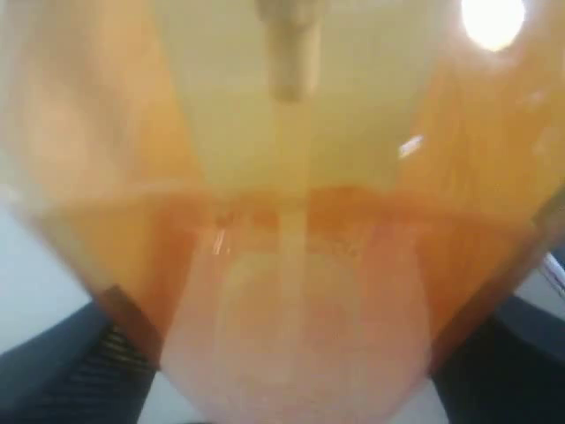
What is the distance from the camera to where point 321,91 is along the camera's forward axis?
11.51 inches

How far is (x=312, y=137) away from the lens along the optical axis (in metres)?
0.285
